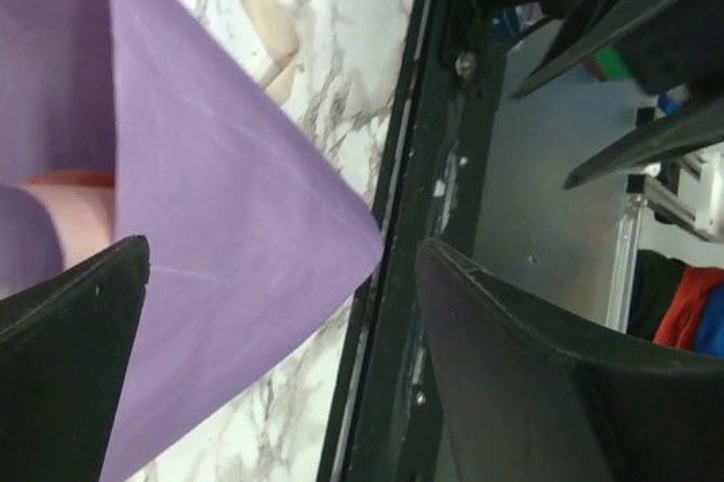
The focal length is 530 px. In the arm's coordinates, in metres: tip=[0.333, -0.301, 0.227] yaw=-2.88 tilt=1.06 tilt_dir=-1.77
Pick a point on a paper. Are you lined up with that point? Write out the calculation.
Paper: pixel (53, 64)
Where the gripper would land if lowered vertically: (149, 230)
Offset right in the image ≈ -0.016 m
Offset up in the image ≈ 0.089 m
Image right, in the arm's axes = (cos(yaw), sin(yaw)) = (cos(-2.88), sin(-2.88)) = (-0.966, -0.259)
Image up, in the arm's axes = (-sin(yaw), cos(yaw)) = (0.259, -0.966)
Move = offset right × image right + offset up × image up = -0.016 × (-0.966, -0.259) + 0.089 × (0.259, -0.966) = (0.039, -0.082) m
Goal = tip + move = (0.333, -0.301) + (0.039, -0.082) = (0.372, -0.383) m
Distance to move = √(0.039² + (-0.082)²) = 0.091 m
Lined up (within 0.02 m)? 0.091 ≥ 0.02, so no
